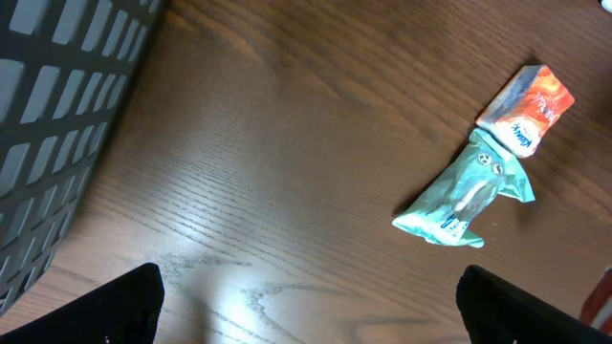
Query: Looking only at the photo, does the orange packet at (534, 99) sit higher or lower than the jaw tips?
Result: higher
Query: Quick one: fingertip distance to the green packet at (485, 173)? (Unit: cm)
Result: 25
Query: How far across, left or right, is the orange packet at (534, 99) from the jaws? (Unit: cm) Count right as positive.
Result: +21
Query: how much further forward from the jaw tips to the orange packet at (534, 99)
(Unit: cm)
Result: 21
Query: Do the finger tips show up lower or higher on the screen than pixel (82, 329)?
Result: higher
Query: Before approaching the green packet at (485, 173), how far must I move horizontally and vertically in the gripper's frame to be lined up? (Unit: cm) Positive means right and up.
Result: [+16, -5]
